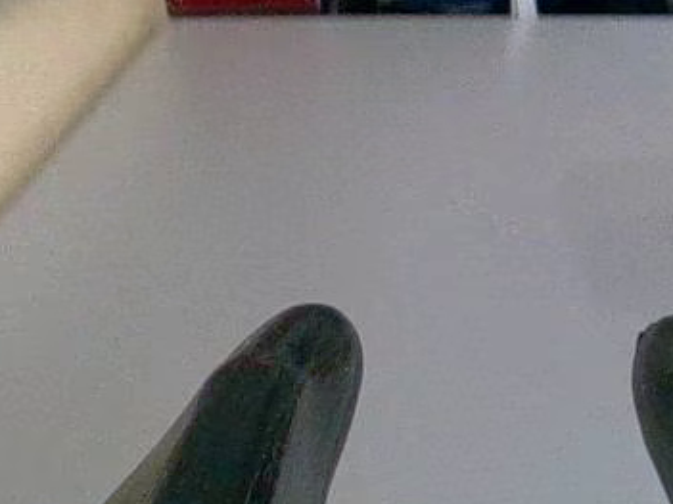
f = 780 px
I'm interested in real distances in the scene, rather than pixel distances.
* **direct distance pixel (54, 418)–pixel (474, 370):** 17 cm
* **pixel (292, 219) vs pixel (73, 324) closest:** pixel (73, 324)
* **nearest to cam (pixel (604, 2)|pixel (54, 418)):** pixel (54, 418)
